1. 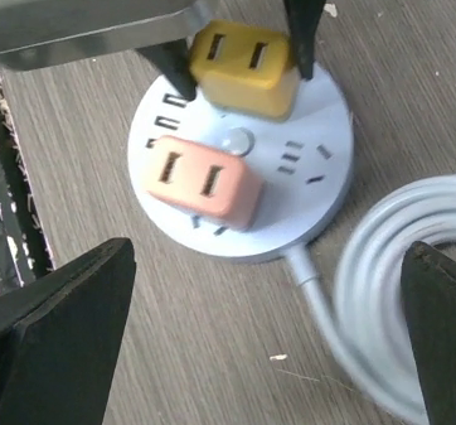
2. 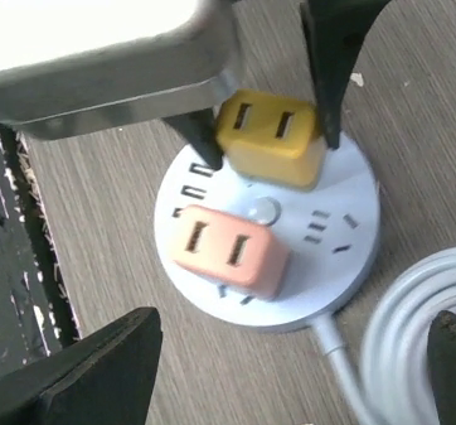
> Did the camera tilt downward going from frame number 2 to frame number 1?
Yes.
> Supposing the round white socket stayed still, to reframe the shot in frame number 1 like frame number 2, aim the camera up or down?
Up.
